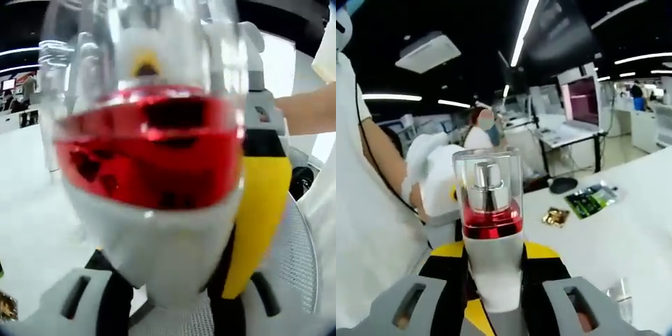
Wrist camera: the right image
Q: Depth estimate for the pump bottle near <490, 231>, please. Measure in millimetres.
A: 71 mm.
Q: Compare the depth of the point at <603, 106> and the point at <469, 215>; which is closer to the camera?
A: The point at <469, 215>.
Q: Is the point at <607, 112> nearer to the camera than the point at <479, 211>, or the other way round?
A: The point at <479, 211>.
